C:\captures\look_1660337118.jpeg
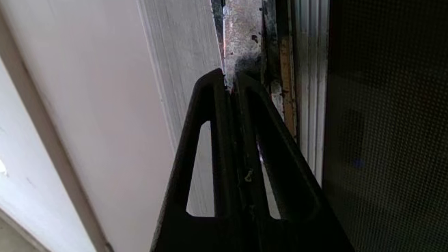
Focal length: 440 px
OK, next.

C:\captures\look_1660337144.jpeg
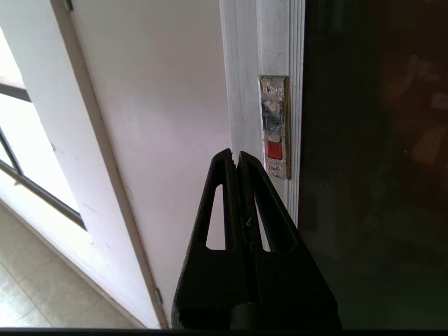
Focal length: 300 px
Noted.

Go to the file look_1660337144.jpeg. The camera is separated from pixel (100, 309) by 171 centimetres.
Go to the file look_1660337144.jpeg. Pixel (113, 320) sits 165 centimetres from the camera.
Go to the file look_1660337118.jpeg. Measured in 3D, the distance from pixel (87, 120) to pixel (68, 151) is 21 centimetres.
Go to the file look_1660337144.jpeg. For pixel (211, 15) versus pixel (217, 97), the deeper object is pixel (217, 97).
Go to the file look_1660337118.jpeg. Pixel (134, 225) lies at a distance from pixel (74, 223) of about 28 centimetres.
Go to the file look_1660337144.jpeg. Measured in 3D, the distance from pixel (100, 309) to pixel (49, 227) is 64 centimetres.
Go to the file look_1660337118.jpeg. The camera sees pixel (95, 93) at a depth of 69 centimetres.
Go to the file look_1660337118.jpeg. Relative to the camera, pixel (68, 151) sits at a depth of 95 centimetres.
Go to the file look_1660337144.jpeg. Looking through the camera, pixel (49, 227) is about 192 centimetres away.
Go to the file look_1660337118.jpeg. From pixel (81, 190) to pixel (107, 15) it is 64 centimetres.
